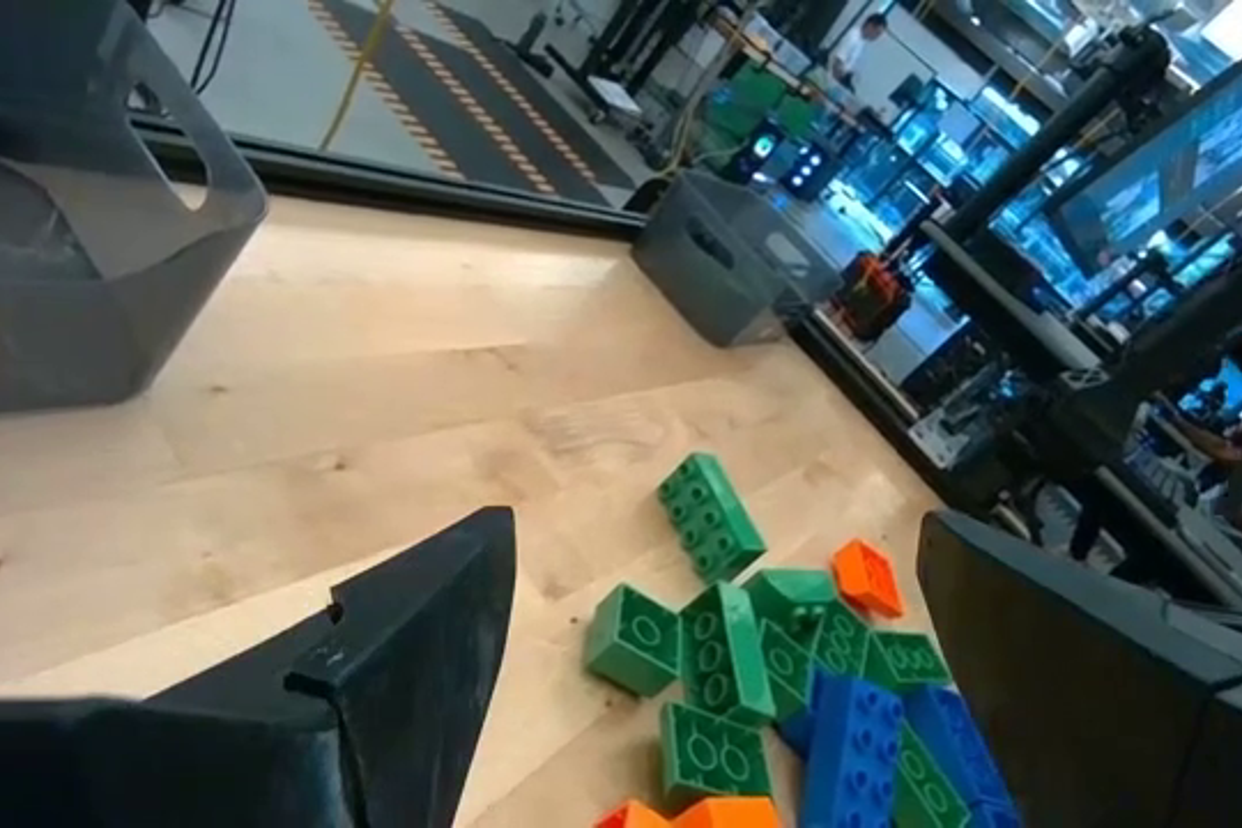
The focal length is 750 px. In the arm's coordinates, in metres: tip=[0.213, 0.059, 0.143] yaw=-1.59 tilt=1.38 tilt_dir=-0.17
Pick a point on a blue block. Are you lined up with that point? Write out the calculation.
Blue block: at (861, 711)
Spot straight below the gripper: below the picture
Error right in the picture ≈ 0.193 m
Error up in the picture ≈ 0.119 m
Picture right, in the arm's axes = (cos(yaw), sin(yaw)) = (cos(-1.59), sin(-1.59)) = (-0.019, -1.000)
Picture up, in the arm's axes = (-sin(yaw), cos(yaw)) = (1.000, -0.019)
Move = error right × picture right + error up × picture up = 0.193 × (-0.019, -1.000) + 0.119 × (1.000, -0.019) = (0.115, -0.195) m
Target = tip + move = (0.213, 0.059) + (0.115, -0.195) = (0.328, -0.136) m
Length of the move = √(0.115² + (-0.195)²) = 0.226 m
Lined up (within 0.02 m)? 0.226 ≥ 0.02, so no
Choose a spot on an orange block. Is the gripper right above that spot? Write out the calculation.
Orange block: at (861, 566)
Spot straight below the gripper: below the picture
Error right in the picture ≈ 0.256 m
Error up in the picture ≈ 0.258 m
Picture right, in the arm's axes = (cos(yaw), sin(yaw)) = (cos(-1.59), sin(-1.59)) = (-0.019, -1.000)
Picture up, in the arm's axes = (-sin(yaw), cos(yaw)) = (1.000, -0.019)
Move = error right × picture right + error up × picture up = 0.256 × (-0.019, -1.000) + 0.258 × (1.000, -0.019) = (0.253, -0.261) m
Target = tip + move = (0.213, 0.059) + (0.253, -0.261) = (0.466, -0.202) m
Length of the move = √(0.253² + (-0.261)²) = 0.363 m
Lined up (within 0.02 m)? 0.363 ≥ 0.02, so no
